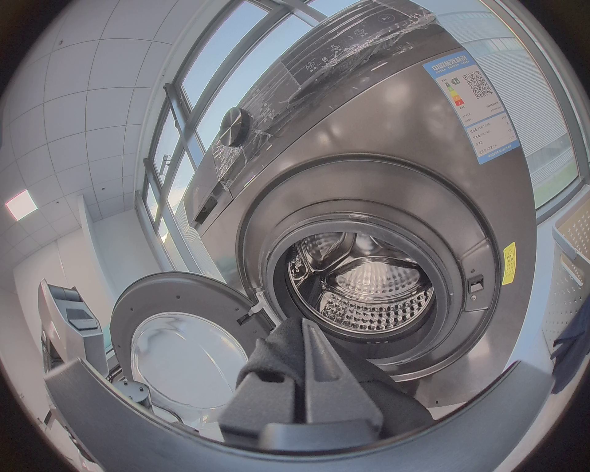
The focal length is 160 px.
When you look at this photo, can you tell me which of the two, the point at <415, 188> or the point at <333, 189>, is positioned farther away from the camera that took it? The point at <333, 189>
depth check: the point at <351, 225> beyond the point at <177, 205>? No
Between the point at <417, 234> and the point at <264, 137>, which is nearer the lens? The point at <417, 234>
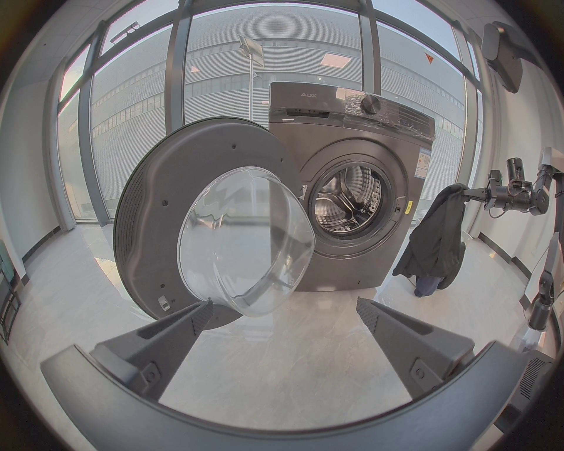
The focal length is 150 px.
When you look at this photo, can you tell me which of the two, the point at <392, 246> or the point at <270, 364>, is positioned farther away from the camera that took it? The point at <392, 246>
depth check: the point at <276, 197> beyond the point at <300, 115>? No
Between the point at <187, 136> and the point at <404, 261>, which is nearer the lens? The point at <187, 136>
